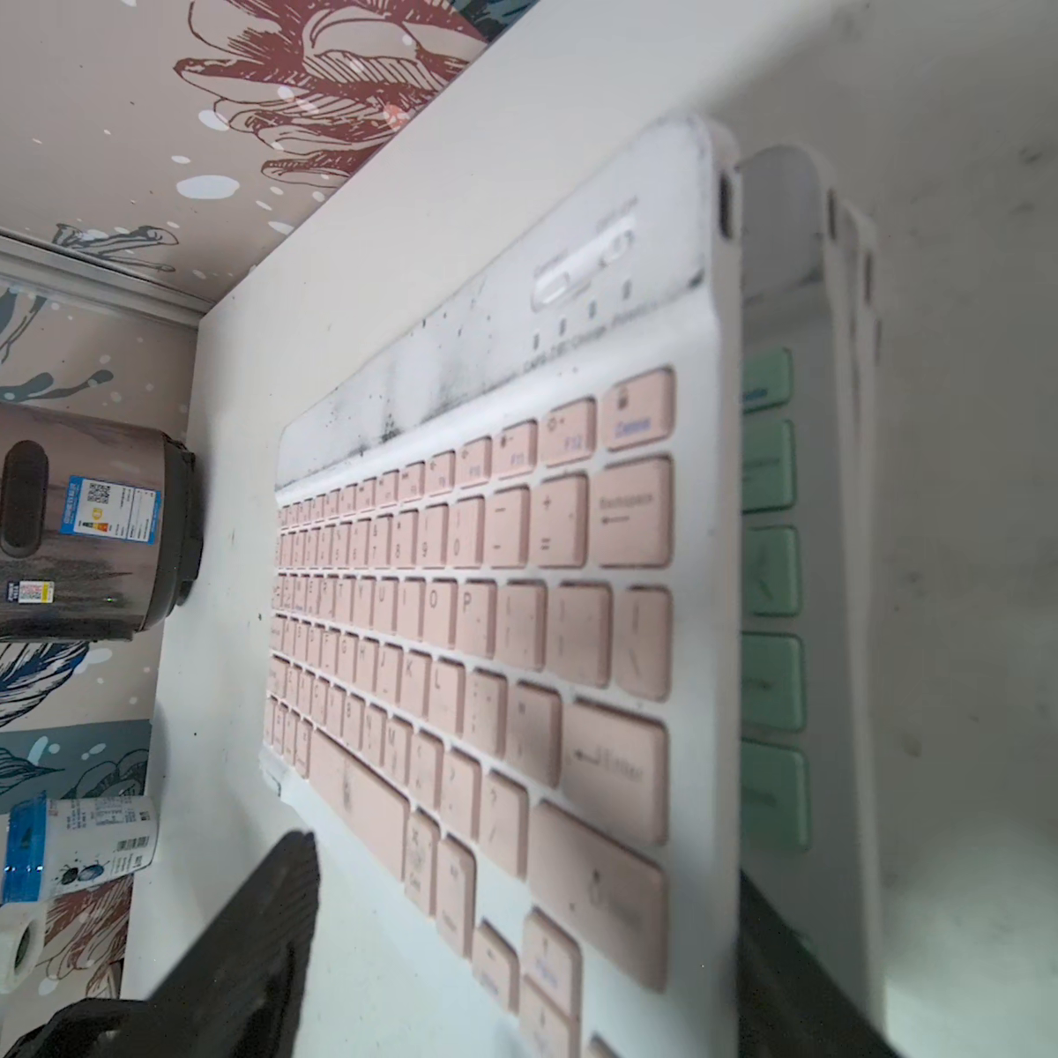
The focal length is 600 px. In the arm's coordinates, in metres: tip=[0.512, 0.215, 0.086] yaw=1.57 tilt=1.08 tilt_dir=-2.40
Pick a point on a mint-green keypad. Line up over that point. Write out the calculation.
Mint-green keypad: at (772, 655)
Spot straight below the gripper: (516, 857)
Offset right in the image ≈ 0.031 m
Offset up in the image ≈ 0.030 m
Image right, in the arm's axes = (cos(yaw), sin(yaw)) = (cos(1.57), sin(1.57)) = (0.001, 1.000)
Image up, in the arm's axes = (-sin(yaw), cos(yaw)) = (-1.000, 0.001)
Move = offset right × image right + offset up × image up = 0.031 × (0.001, 1.000) + 0.030 × (-1.000, 0.001) = (-0.030, 0.031) m
New position = tip + move = (0.512, 0.215) + (-0.030, 0.031) = (0.482, 0.246) m
Distance to move = √((-0.030)² + 0.031²) = 0.043 m
Lined up already (within 0.02 m)? 0.043 ≥ 0.02, so no
